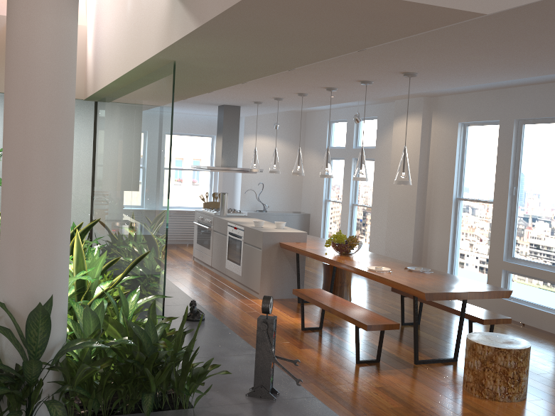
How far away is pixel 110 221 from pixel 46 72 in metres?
3.25

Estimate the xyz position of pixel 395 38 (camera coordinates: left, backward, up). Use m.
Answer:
(-0.54, -2.94, 0.78)

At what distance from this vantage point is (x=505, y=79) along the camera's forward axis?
5770 millimetres

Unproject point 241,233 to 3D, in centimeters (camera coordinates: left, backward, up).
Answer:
(47, -829, -33)

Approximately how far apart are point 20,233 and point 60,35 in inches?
37.3

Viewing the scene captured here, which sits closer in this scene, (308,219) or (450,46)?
(450,46)

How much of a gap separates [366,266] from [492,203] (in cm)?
252

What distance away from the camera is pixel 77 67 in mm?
6941

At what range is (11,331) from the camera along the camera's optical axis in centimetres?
292

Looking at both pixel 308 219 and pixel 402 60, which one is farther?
pixel 308 219

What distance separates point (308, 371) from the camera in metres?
5.12

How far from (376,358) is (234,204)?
23.7ft

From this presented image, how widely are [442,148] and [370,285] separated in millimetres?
2172

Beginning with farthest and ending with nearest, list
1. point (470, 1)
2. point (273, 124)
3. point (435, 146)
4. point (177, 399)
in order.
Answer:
point (273, 124) > point (435, 146) > point (177, 399) > point (470, 1)

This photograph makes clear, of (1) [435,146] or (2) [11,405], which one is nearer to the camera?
(2) [11,405]

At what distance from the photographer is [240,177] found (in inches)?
477

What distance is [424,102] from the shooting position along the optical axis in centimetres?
891

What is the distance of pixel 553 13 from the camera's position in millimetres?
3384

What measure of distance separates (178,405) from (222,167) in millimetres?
6392

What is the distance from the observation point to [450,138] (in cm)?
855

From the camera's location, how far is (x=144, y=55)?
3972 millimetres

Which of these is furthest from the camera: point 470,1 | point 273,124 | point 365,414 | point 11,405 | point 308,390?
point 273,124

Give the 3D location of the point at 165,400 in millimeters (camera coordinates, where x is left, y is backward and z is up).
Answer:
(610, -3426, -1050)
